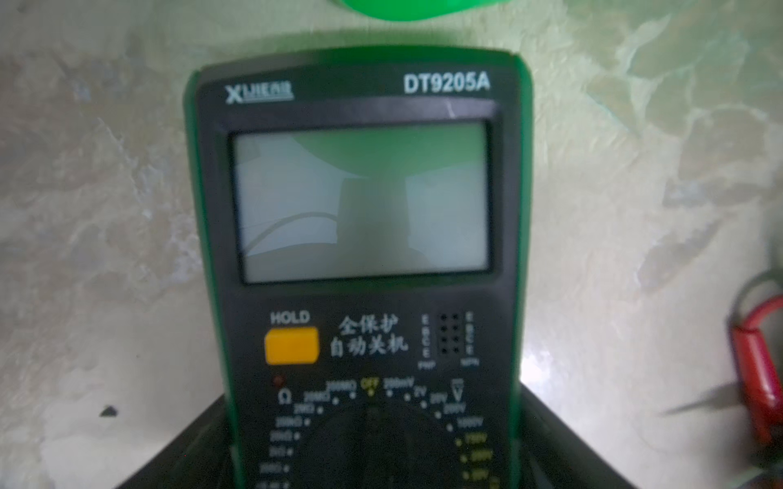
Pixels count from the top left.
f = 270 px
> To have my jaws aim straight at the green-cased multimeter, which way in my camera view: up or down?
To line up on the green-cased multimeter, the camera view shows the gripper should go up.
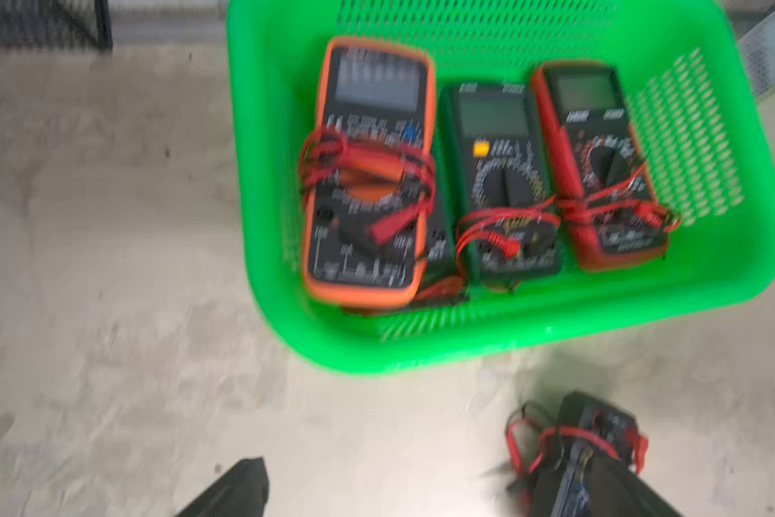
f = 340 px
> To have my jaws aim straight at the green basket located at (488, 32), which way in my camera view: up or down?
To line up on the green basket, the camera view shows the gripper should go up.
